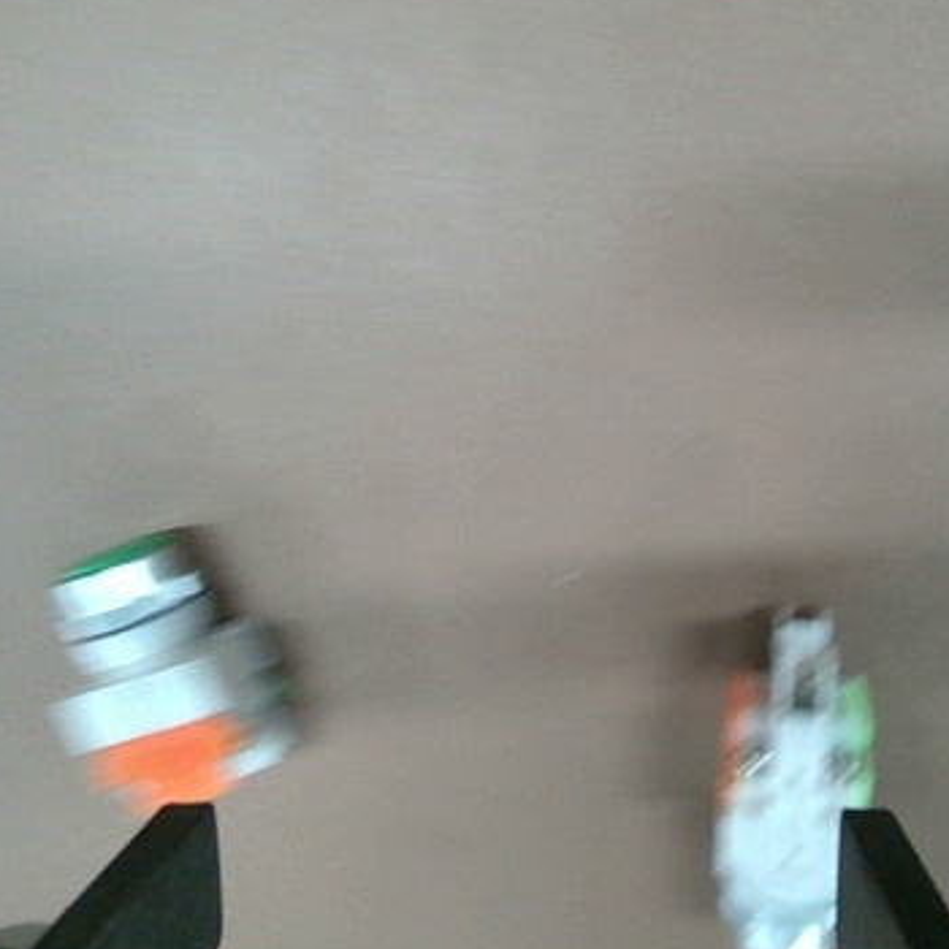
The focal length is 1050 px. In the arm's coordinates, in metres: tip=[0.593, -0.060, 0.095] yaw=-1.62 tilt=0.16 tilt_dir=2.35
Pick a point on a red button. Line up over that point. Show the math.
Red button: pixel (161, 671)
Where the gripper would land: (596, 639)
Error right in the picture ≈ -0.099 m
Error up in the picture ≈ 0.000 m
Picture right, in the arm's axes = (cos(yaw), sin(yaw)) = (cos(-1.62), sin(-1.62)) = (-0.049, -0.999)
Picture up, in the arm's axes = (-sin(yaw), cos(yaw)) = (0.999, -0.049)
Move = error right × picture right + error up × picture up = -0.099 × (-0.049, -0.999) + 0.000 × (0.999, -0.049) = (0.005, 0.099) m
Target = tip + move = (0.593, -0.060) + (0.005, 0.099) = (0.598, 0.039) m
Distance to move = √(0.005² + 0.099²) = 0.099 m
Already lined up (within 0.02 m)? 0.099 ≥ 0.02, so no
